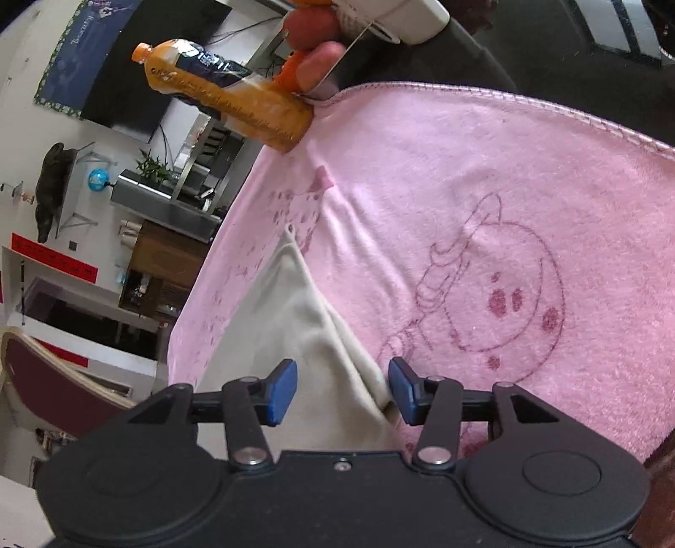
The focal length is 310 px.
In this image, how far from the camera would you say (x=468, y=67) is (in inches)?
7.38

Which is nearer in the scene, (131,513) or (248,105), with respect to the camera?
(131,513)

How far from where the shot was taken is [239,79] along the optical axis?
33.7 cm

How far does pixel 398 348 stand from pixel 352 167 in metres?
0.18

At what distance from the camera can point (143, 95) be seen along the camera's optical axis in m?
1.61

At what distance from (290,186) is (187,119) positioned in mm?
2170

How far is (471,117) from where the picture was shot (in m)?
0.17

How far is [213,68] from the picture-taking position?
0.31 m

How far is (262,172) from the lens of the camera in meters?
0.51

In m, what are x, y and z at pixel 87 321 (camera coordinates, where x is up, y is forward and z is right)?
(-0.388, 2.934, -3.172)

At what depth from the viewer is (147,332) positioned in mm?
3445

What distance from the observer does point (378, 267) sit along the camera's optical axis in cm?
19.8

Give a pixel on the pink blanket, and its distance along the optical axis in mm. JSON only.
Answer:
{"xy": [484, 168], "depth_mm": 154}

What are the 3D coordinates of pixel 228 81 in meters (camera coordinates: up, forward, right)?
(0.277, 0.330, -0.153)

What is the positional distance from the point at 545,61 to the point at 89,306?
405.9 centimetres

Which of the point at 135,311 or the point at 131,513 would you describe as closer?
the point at 131,513

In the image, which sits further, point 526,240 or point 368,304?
point 368,304

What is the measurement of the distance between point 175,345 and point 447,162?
0.71 m
